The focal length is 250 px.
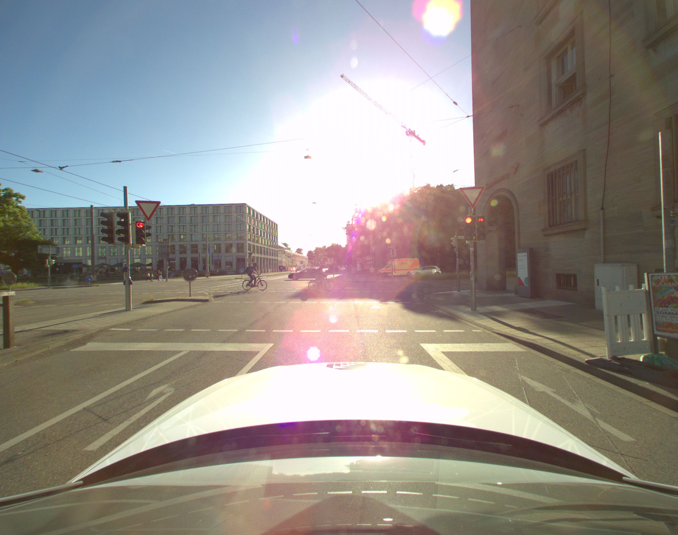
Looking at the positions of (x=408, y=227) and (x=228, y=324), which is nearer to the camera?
(x=228, y=324)

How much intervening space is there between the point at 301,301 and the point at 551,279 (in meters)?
9.93

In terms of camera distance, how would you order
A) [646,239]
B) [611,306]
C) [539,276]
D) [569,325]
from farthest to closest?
[539,276] → [646,239] → [569,325] → [611,306]

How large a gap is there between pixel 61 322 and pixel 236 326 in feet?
17.4

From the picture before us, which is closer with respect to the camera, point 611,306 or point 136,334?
point 611,306

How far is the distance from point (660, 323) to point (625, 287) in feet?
1.95

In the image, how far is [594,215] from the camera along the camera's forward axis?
24.8ft

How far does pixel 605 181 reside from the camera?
7.25 meters

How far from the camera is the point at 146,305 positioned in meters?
10.3

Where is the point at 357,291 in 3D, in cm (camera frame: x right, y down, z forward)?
(91, 162, 1649)

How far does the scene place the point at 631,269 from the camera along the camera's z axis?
21.4 ft

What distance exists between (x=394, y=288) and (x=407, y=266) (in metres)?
19.9

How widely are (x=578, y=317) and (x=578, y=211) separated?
3676mm

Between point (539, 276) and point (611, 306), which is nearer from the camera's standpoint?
point (611, 306)

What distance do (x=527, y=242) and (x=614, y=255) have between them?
3452 millimetres

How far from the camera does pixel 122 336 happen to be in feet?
19.5

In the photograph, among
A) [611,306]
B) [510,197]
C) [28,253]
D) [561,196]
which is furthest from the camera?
[28,253]

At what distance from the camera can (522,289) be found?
10.3m

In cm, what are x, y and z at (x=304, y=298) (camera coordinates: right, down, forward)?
(-197, 163, 1283)

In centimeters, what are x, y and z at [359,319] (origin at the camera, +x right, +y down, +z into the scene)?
(47, 160, 771)

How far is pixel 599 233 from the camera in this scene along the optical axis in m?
7.45

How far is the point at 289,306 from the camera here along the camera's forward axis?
1017 cm

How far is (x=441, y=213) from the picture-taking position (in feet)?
136
